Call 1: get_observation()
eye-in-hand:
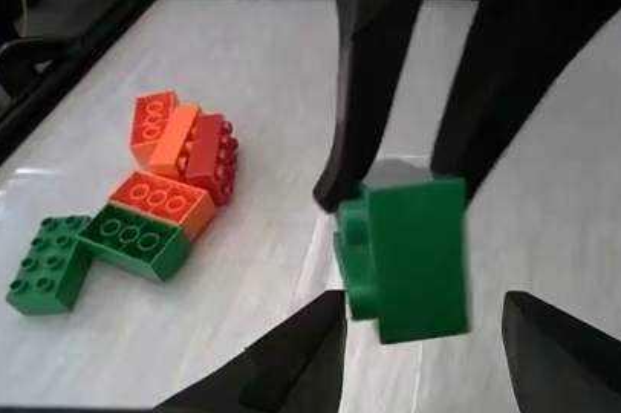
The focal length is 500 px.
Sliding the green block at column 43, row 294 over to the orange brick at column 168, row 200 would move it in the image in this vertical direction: up.
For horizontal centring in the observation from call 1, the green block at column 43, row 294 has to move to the right.
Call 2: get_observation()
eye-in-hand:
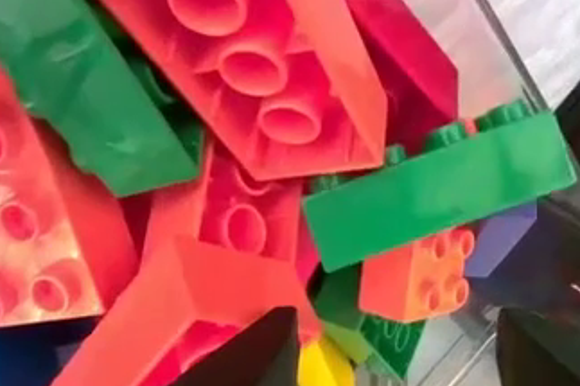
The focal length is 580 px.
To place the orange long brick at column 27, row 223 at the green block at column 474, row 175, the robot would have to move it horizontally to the right in the image.
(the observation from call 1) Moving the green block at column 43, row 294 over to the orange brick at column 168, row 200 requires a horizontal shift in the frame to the right.
